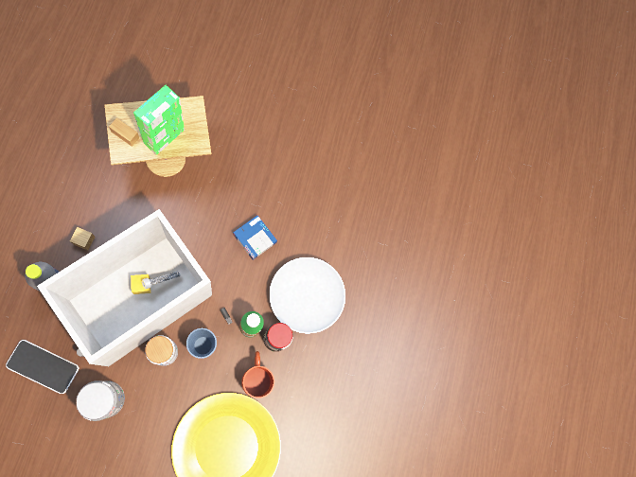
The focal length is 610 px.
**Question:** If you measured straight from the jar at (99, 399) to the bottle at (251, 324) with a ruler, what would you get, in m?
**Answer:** 0.36

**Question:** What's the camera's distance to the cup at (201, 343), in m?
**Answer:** 1.53

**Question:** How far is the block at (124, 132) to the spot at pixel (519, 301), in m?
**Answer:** 1.11

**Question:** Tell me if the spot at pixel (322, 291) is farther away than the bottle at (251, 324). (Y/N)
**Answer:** Y.

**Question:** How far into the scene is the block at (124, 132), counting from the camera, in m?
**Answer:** 1.39

